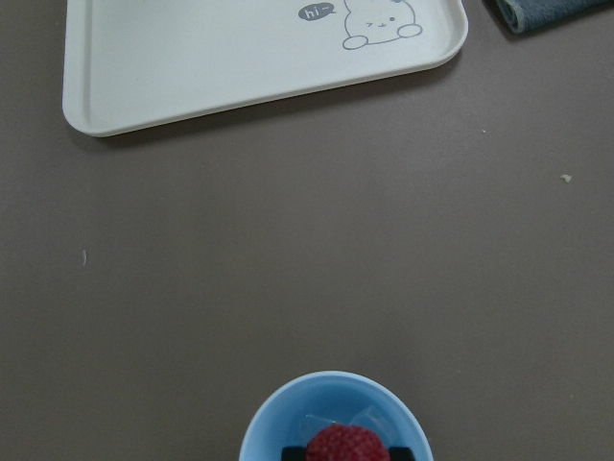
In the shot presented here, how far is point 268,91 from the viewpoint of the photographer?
1.080ft

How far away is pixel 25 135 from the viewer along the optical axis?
0.347m

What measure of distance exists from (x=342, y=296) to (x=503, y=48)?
0.697 feet

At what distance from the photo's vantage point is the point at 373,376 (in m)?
0.258

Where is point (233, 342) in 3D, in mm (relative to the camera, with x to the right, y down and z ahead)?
(-46, 70, 275)

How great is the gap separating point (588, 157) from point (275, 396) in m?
0.247

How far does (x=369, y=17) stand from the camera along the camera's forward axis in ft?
1.112

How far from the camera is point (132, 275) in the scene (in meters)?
0.298

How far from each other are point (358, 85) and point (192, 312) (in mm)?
196

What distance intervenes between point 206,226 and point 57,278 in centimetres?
10.9

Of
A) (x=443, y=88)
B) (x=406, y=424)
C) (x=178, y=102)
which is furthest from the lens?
(x=178, y=102)

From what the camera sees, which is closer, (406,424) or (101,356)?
(406,424)

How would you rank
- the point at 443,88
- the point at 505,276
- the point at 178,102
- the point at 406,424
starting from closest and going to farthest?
the point at 406,424 → the point at 505,276 → the point at 443,88 → the point at 178,102

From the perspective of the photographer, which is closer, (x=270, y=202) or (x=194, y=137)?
(x=270, y=202)

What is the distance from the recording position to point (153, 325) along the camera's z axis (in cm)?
28.5

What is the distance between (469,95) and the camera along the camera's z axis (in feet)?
1.014

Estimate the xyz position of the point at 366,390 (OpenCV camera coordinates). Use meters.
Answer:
(0.024, 0.068, 0.187)

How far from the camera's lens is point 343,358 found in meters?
0.264

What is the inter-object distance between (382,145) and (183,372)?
0.643 ft

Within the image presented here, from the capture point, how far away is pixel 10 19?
39.1 cm

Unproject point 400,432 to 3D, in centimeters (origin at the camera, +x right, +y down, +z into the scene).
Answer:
(3.9, 8.7, 18.9)

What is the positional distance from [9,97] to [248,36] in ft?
0.668

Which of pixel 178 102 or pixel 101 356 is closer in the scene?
pixel 101 356
